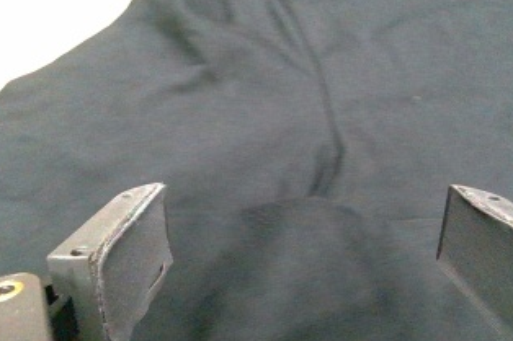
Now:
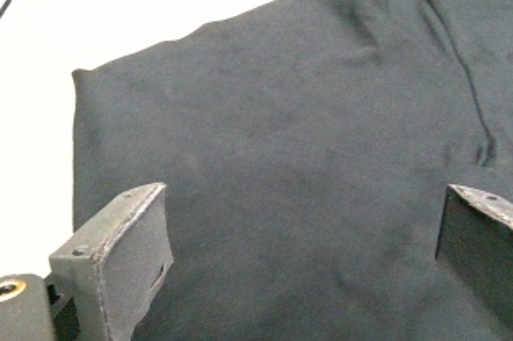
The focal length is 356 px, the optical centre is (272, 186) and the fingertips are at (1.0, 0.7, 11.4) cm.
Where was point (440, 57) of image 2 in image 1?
[287, 56]
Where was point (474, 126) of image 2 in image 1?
[322, 134]
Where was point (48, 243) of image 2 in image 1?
out of view
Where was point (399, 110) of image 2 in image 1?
[236, 133]
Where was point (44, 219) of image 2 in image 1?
out of view
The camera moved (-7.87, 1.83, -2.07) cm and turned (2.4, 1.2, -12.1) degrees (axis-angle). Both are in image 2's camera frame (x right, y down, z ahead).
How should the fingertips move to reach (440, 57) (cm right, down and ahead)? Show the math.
Match in image 1: (287, 56)
Lens distortion: small
With the camera's turn undone = (287, 56) rotated by (-2.4, -1.2, 12.1) degrees = (304, 78)
Parallax in x = 304 - 440 = -136 px
Pixels from centre = 304 - 272 = 32 px
Depth = (focal length * move right - pixels from centre * move ahead) / parallax = (356 * (-7.87) - 32 * (-2.07)) / (-136) = (-2801.72 - (-66.24)) / (-136) = -2735.48 / (-136) = 20.1 cm
Right of the camera = (x - centre x) * depth / focal length = (440 - 272) * 20.1 / 356 = 9.5 cm
Down from the camera = (y - centre y) * depth / focal length = (57 - 186) * 20.1 / 356 = -7.3 cm
Offset = (right, down, depth) - fingertips = (9.5, -7.3, 20.1) - (1.0, 0.7, 11.4) = (8.5, -8.0, 8.7) cm
Between the fingers? no
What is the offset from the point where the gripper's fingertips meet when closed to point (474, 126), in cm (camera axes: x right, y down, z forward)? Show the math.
Match in image 1: (322, 134)
Lens distortion: small
With the camera's turn undone = (322, 134) rotated by (-2.4, -1.2, 12.1) degrees = (322, 160)
Parallax in x = 322 - 474 = -152 px
Pixels from centre = 322 - 272 = 50 px
Depth = (focal length * move right - pixels from centre * move ahead) / parallax = (356 * (-7.87) - 50 * (-2.07)) / (-152) = (-2801.72 - (-103.5)) / (-152) = -2698.22 / (-152) = 17.8 cm
Right of the camera = (x - centre x) * depth / focal length = (474 - 272) * 17.8 / 356 = 10.1 cm
Down from the camera = (y - centre y) * depth / focal length = (126 - 186) * 17.8 / 356 = -3.0 cm
Offset = (right, down, depth) - fingertips = (10.1, -3.0, 17.8) - (1.0, 0.7, 11.4) = (9.1, -3.7, 6.4) cm
Between the fingers? no
